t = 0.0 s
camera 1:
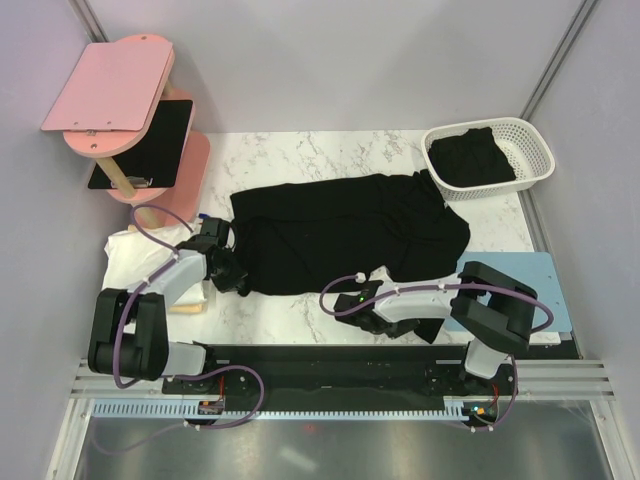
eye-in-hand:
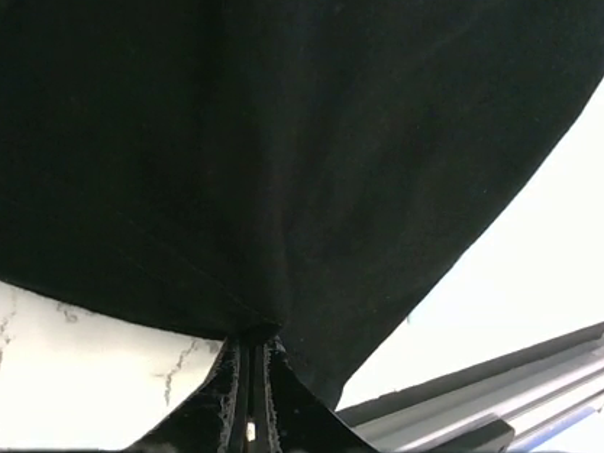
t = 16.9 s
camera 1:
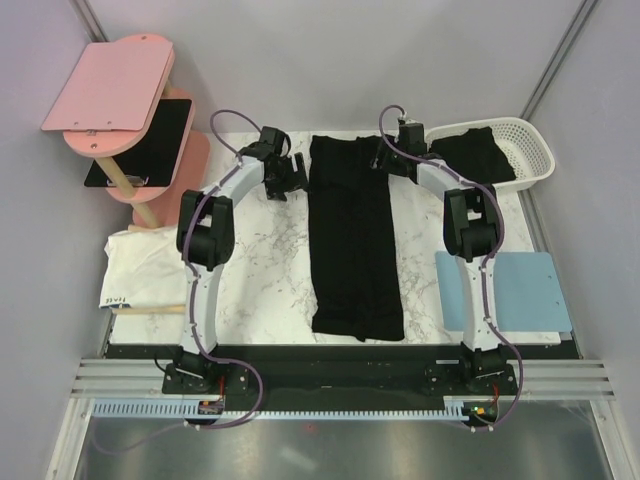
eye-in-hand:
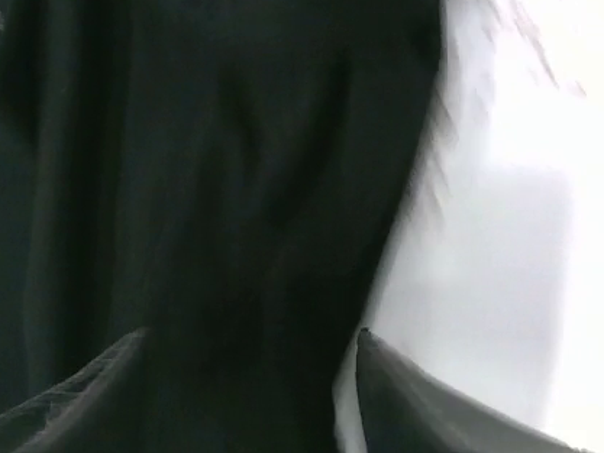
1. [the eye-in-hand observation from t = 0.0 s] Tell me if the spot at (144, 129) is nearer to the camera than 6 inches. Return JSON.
{"estimate": true}
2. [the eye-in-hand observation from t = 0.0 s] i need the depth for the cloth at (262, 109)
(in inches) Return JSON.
{"estimate_in": 4.5}
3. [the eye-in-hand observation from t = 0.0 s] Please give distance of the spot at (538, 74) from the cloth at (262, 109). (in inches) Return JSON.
{"estimate_in": 4.3}
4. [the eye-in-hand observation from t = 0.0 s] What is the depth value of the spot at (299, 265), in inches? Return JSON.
{"estimate_in": 5.9}
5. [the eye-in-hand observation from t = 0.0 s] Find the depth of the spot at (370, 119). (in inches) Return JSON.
{"estimate_in": 5.7}
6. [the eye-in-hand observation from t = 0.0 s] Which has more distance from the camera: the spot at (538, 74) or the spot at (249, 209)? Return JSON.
{"estimate": "spot at (538, 74)"}
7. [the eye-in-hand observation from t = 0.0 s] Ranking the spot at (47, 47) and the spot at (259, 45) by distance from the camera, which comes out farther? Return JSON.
{"estimate": "spot at (259, 45)"}
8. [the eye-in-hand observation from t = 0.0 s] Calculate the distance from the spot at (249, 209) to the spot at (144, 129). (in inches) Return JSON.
{"estimate_in": 1.2}
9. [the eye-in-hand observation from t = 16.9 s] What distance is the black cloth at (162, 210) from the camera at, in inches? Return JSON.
{"estimate_in": 6.6}
